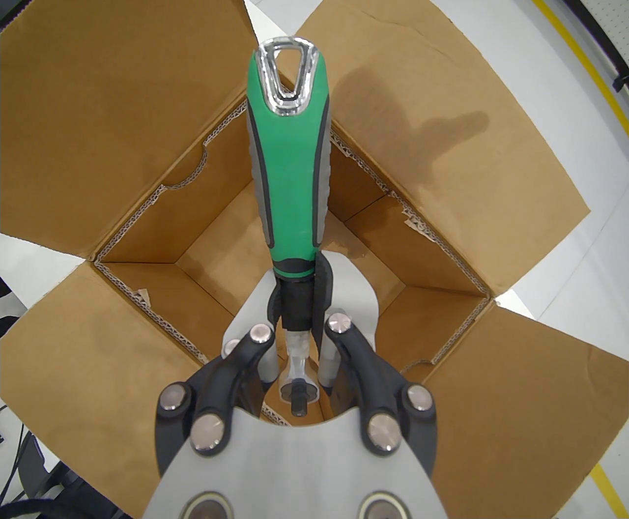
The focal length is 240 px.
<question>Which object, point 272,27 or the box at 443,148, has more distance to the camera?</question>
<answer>Checking point 272,27 against the box at 443,148, the farther from the camera turns out to be point 272,27.</answer>
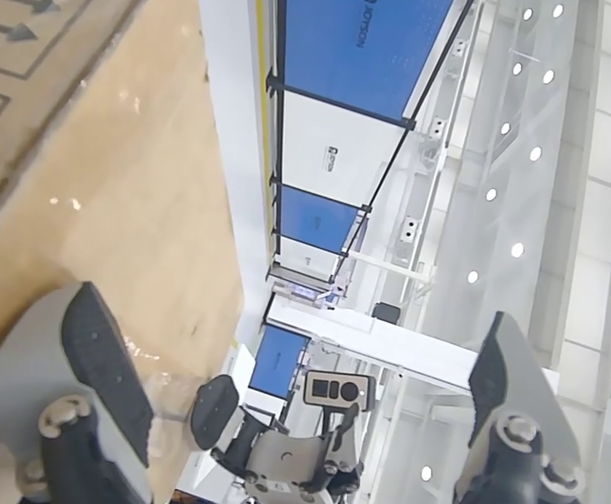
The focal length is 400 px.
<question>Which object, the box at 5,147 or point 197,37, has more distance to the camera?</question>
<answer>Checking the box at 5,147 against point 197,37, the farther from the camera turns out to be point 197,37.</answer>
